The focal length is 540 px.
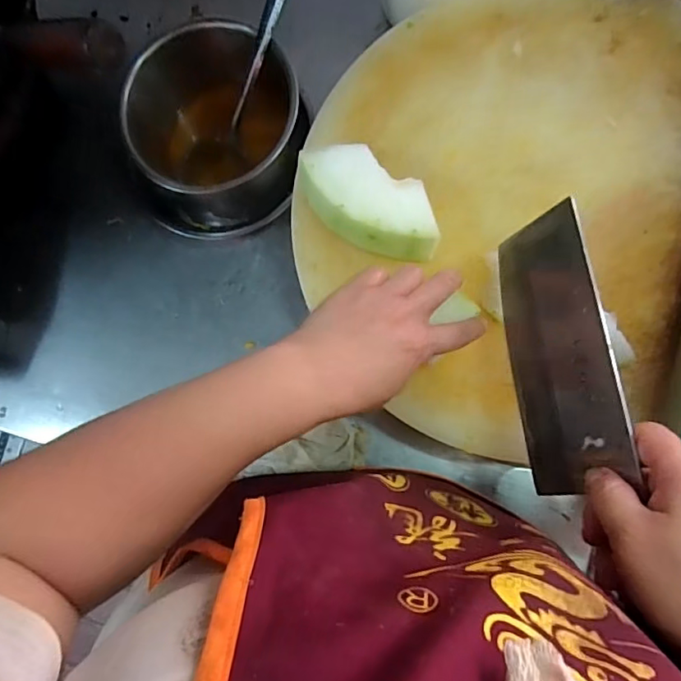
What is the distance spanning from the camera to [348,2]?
22.21 inches

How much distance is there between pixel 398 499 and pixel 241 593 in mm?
154

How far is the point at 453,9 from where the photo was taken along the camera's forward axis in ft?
1.506

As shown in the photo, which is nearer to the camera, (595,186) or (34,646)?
(34,646)

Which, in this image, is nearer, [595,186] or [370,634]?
[370,634]

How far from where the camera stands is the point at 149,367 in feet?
1.784

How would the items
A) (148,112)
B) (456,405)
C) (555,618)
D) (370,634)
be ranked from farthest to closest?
(148,112) → (456,405) → (555,618) → (370,634)

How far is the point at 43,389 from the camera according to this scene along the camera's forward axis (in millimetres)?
551

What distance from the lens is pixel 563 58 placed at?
0.442m

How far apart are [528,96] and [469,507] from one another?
328 mm

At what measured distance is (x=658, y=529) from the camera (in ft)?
0.830

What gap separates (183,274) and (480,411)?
0.320m

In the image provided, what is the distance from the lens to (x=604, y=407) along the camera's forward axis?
0.309 meters

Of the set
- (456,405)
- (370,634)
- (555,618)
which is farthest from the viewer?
(456,405)

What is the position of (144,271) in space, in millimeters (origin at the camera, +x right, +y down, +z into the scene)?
(-202, -71, 551)

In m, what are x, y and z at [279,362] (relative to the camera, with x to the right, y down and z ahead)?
(-0.036, 0.013, 0.316)

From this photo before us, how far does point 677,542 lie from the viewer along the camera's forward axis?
0.247 m

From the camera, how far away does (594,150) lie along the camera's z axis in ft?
1.420

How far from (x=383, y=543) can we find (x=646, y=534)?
0.408ft

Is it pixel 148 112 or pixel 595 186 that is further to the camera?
pixel 148 112

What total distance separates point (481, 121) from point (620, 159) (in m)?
0.112

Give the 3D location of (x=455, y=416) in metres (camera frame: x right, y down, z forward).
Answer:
(0.089, 0.059, 0.418)

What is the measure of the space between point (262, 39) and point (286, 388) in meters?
0.322
